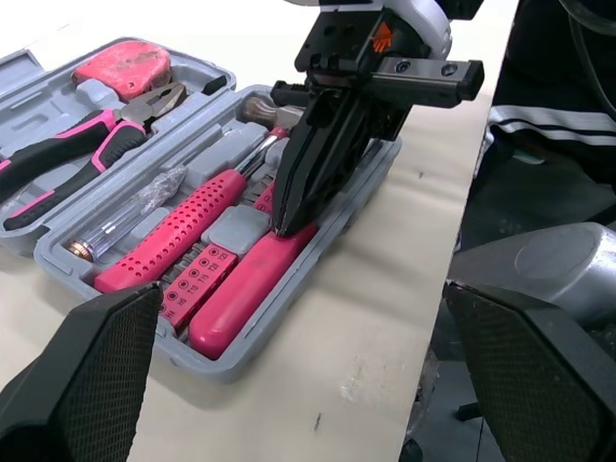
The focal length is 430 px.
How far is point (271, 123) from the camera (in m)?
0.275
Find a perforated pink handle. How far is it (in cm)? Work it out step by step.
Pixel: (181, 232)
Edges: (160, 222), (186, 251)
Size in pixels = sqrt((186 - 160)^2 + (251 - 222)^2) = 39 px
Real size ≈ 2.0 cm
Depth = focal length * real size / size in pixels = 430 * 2.0 / 39 = 22.1 cm
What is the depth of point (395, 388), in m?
0.174
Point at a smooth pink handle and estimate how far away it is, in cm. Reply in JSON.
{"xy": [247, 285], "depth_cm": 18.6}
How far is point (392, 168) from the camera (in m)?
0.258
